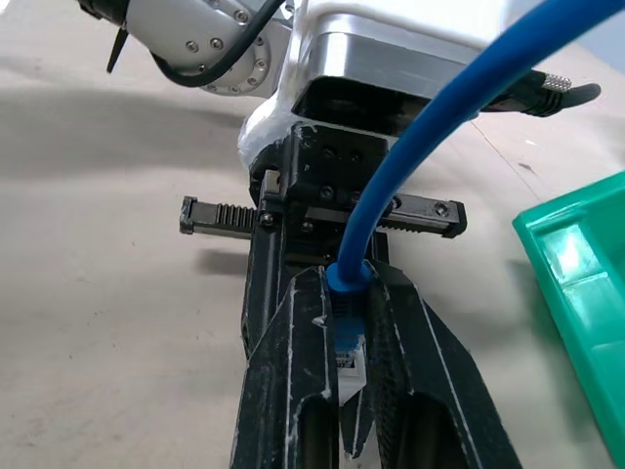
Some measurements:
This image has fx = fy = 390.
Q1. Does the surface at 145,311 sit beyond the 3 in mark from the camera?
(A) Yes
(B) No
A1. (A) Yes

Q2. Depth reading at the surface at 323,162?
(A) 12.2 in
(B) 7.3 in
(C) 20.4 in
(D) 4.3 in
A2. (D) 4.3 in

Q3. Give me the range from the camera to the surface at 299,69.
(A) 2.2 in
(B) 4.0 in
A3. (B) 4.0 in

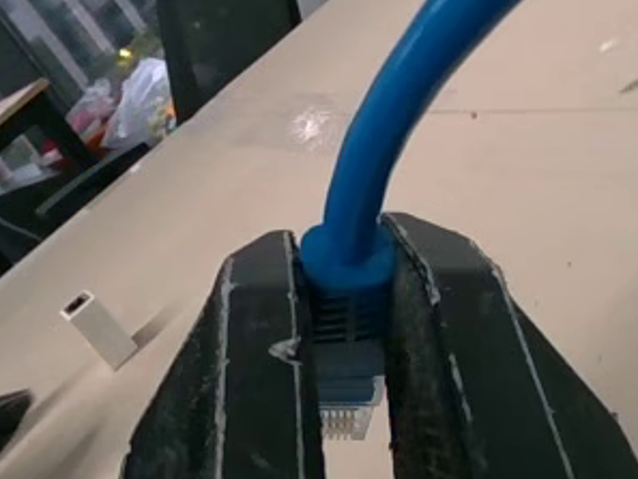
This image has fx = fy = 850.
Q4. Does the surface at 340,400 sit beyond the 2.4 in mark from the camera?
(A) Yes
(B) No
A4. (A) Yes

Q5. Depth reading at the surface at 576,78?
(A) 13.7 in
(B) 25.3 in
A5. (A) 13.7 in

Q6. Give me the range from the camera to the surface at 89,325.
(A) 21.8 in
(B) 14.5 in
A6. (B) 14.5 in

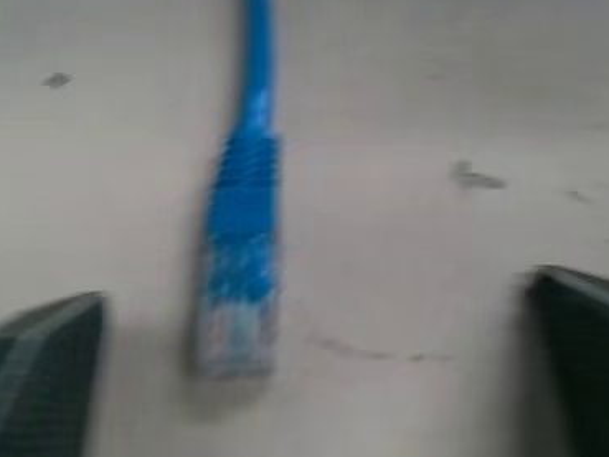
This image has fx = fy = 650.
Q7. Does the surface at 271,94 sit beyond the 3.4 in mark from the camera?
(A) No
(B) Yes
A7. (B) Yes

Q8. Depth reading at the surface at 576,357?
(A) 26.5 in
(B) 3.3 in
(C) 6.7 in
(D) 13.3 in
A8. (B) 3.3 in

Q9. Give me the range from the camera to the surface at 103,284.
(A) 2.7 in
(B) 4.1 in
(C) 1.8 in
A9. (B) 4.1 in

